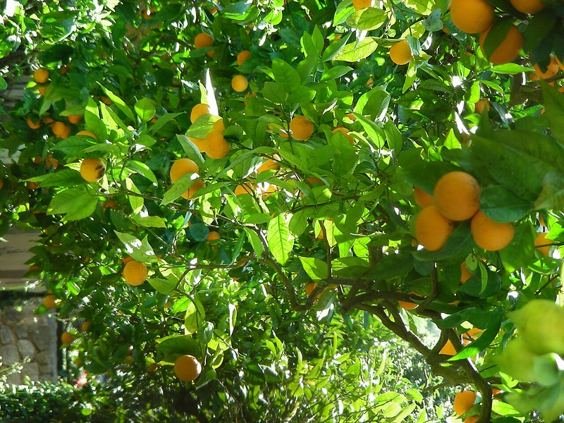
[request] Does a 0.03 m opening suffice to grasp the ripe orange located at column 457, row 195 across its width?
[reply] no
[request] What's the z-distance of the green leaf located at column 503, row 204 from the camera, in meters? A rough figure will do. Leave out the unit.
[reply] 1.2
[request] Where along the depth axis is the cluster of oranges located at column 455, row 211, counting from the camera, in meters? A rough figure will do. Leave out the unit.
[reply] 1.3
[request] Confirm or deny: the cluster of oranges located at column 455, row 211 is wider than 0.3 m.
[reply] no
